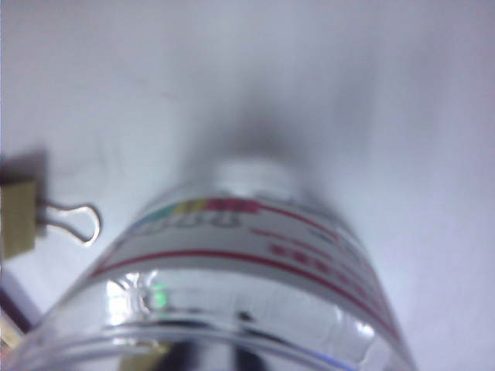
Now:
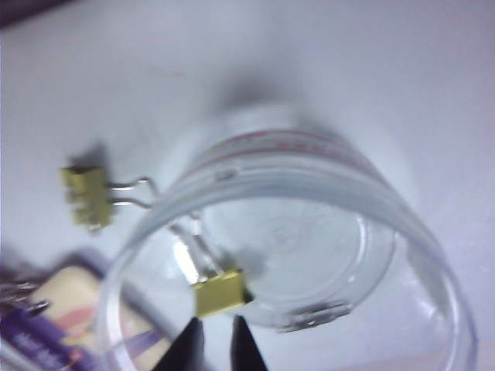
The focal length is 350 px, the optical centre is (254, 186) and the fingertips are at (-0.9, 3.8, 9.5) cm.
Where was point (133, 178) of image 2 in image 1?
[76, 202]
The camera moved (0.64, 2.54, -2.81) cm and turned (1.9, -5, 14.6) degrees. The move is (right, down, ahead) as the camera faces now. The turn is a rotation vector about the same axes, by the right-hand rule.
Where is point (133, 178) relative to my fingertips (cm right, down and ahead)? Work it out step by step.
Match in image 1: (76, 202)
Lens distortion: small
With the camera's turn undone = (76, 202) rotated by (-1.9, 5, -14.6) degrees = (123, 252)
Parallax in y = 252 - 178 = 74 px
Pixels from centre = 252 - 186 = 66 px
Depth = (focal length * move down - pixels from centre * move ahead) / parallax = (350 * 2.54 - 66 * (-2.81)) / 74 = (889 - (-185.46)) / 74 = 1074.46 / 74 = 14.5 cm
Right of the camera = (x - centre x) * depth / focal length = (133 - 254) * 14.5 / 350 = -5.0 cm
Down from the camera = (y - centre y) * depth / focal length = (178 - 186) * 14.5 / 350 = -0.3 cm
Offset = (right, down, depth) - fingertips = (-5.0, -0.3, 14.5) - (-0.9, 3.8, 9.5) = (-4.1, -4.1, 5.0) cm
Would closing now pinch that exact spot? no
